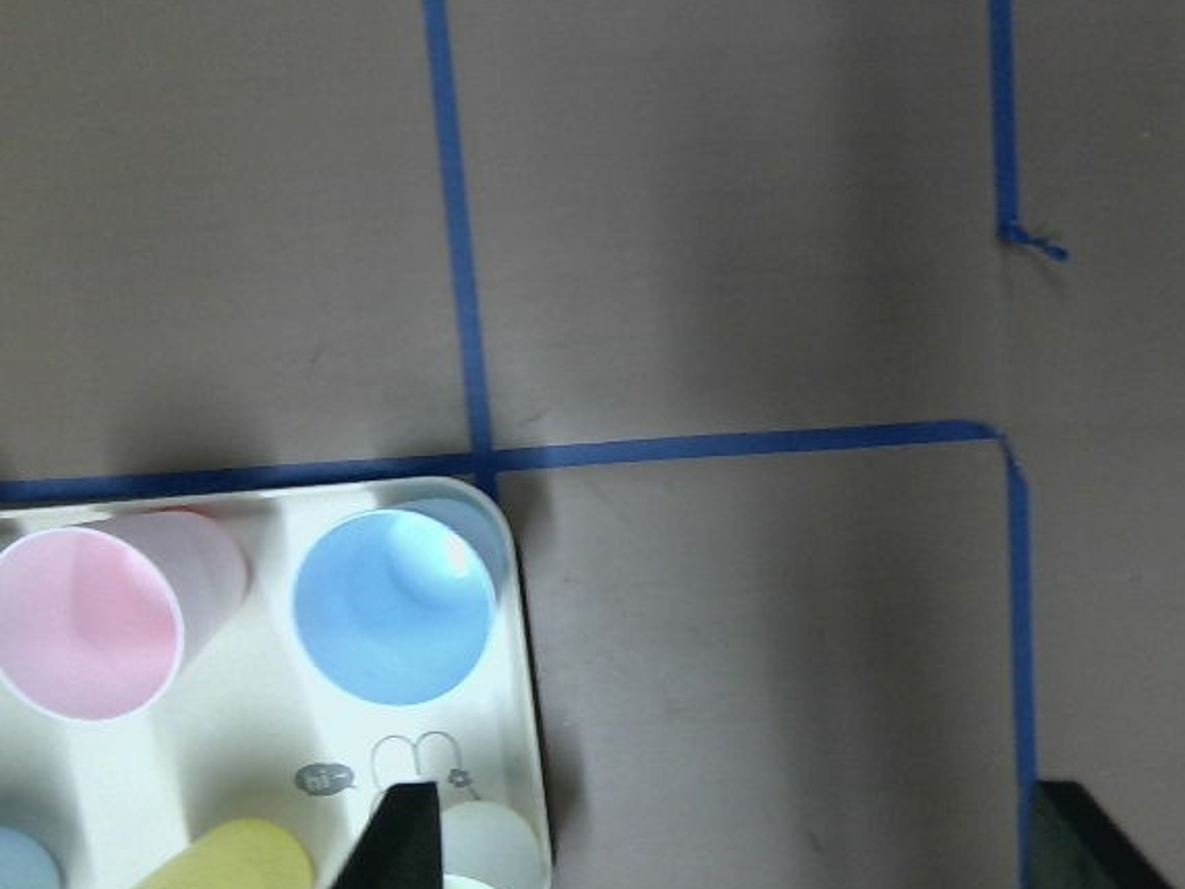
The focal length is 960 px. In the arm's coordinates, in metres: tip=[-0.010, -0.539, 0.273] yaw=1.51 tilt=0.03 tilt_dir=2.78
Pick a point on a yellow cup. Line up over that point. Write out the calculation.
Yellow cup: at (245, 867)
Spot straight below the gripper: (694, 531)
Offset right in the picture: about -0.194 m
Offset up in the picture: about -0.133 m
Picture right, in the arm's axes = (cos(yaw), sin(yaw)) = (cos(1.51), sin(1.51)) = (0.061, 0.998)
Picture up, in the arm's axes = (-sin(yaw), cos(yaw)) = (-0.998, 0.061)
Move = offset right * picture right + offset up * picture up = -0.194 * (0.061, 0.998) + (-0.133) * (-0.998, 0.061) = (0.121, -0.202) m
New position = tip + move = (-0.010, -0.539) + (0.121, -0.202) = (0.111, -0.741) m
Distance to move = sqrt(0.121^2 + (-0.202)^2) = 0.235 m
Already lined up (within 0.02 m)? 0.235 >= 0.02, so no
